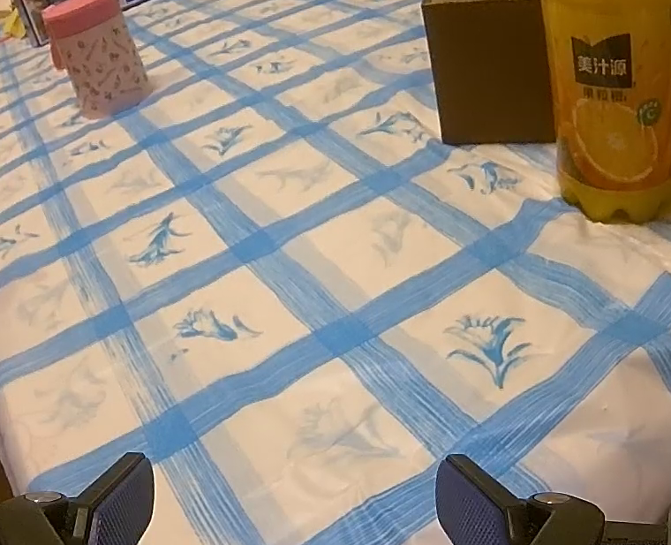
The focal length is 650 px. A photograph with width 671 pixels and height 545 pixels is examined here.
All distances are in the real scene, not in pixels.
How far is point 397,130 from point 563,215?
0.184 m

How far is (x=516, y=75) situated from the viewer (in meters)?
0.461

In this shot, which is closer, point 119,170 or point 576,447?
point 576,447

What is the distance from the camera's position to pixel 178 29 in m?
0.930

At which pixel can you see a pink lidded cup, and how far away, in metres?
(100, 51), 0.674 metres

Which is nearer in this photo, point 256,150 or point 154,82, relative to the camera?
point 256,150

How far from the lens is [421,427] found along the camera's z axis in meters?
0.310

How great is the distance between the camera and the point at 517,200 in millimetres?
437

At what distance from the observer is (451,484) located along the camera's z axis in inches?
4.76

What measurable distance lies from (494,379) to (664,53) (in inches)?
8.41

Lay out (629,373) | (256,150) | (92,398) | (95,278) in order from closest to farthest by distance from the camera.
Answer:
(629,373), (92,398), (95,278), (256,150)

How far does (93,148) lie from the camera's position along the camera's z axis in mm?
646

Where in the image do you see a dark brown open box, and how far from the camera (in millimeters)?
(491, 69), 463 millimeters

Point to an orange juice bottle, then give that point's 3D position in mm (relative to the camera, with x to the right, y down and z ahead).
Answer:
(606, 25), at (152, -139, 330)

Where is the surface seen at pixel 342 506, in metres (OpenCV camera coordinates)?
(0.004, 0.105, 0.284)

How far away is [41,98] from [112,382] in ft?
2.026

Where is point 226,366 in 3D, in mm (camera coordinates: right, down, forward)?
(-62, 53, 369)

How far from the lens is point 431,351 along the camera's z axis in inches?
13.75

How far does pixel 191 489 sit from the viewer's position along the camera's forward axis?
1.004ft

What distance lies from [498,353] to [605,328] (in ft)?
0.196
